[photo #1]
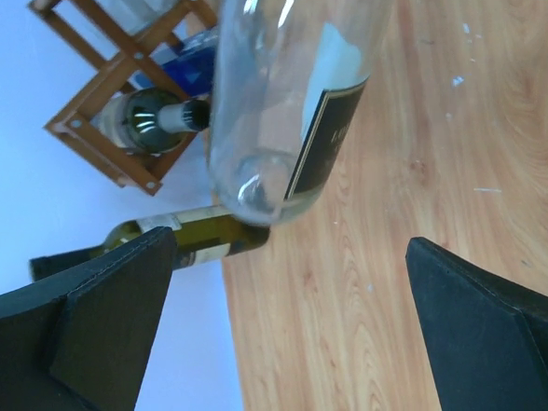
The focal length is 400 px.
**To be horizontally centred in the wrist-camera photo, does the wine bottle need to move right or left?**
right

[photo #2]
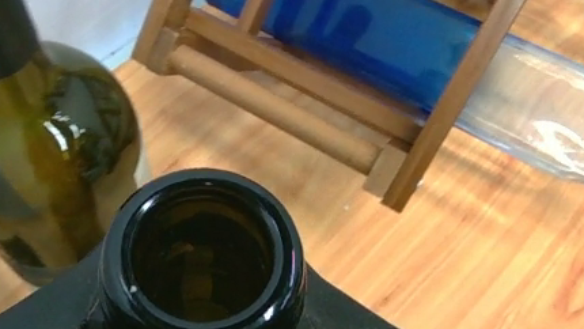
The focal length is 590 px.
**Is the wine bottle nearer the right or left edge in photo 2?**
left

